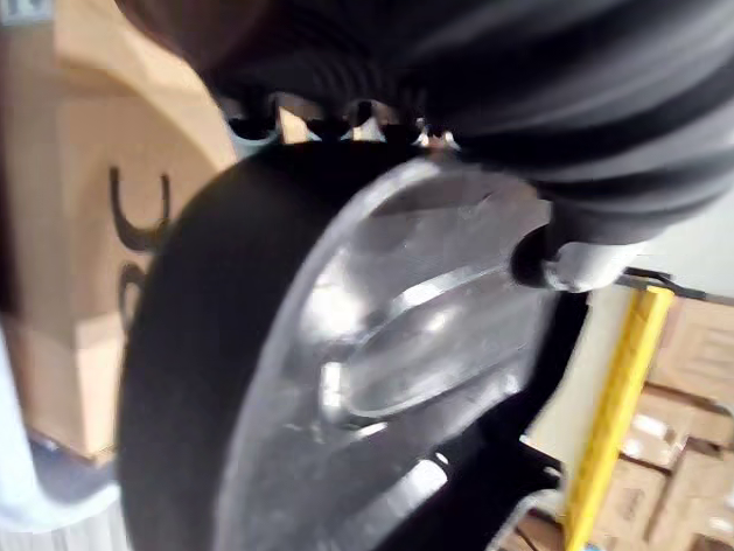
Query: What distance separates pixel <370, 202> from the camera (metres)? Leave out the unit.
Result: 0.083
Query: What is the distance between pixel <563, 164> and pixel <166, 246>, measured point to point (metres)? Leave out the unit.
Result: 0.100
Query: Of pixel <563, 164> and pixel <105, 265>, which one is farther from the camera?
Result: pixel <105, 265>
